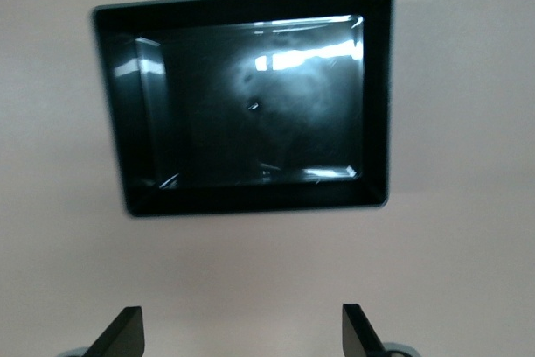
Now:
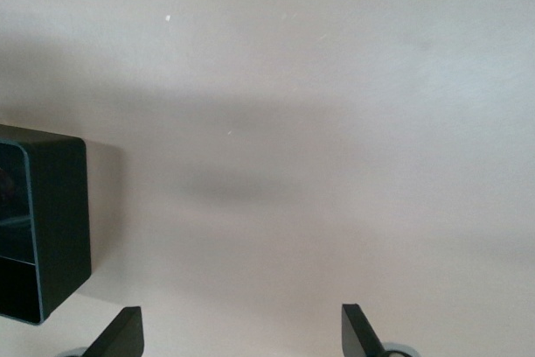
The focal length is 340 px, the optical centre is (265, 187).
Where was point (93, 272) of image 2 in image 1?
out of view
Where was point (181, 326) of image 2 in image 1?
[50, 311]
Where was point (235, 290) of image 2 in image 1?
[79, 263]
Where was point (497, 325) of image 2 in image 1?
[274, 228]
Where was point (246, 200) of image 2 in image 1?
[59, 186]
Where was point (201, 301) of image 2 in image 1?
[57, 282]
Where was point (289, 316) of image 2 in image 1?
[128, 272]
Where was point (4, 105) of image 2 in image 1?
out of view
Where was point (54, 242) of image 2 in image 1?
out of view
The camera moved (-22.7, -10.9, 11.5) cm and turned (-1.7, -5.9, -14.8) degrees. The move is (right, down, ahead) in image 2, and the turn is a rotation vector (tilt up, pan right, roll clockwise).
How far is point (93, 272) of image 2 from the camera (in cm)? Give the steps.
In image 1: out of view, so can't triangulate
Estimated depth ≈ 52.6 cm
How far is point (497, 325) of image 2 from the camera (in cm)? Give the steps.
In image 1: (274, 228)
Lens distortion: small
With the camera's turn undone = (274, 228) rotated by (1.7, 5.9, 14.8) degrees = (299, 224)
Parallax in x = 299 - 497 = -198 px
Pixels from centre = 299 - 265 = 34 px
Depth = (focal length * move right - pixels from centre * move ahead) / parallax = (340 * (-22.7) - 34 * 11.5) / (-198) = (-7718 - 391) / (-198) = -8109 / (-198) = 41.0 cm
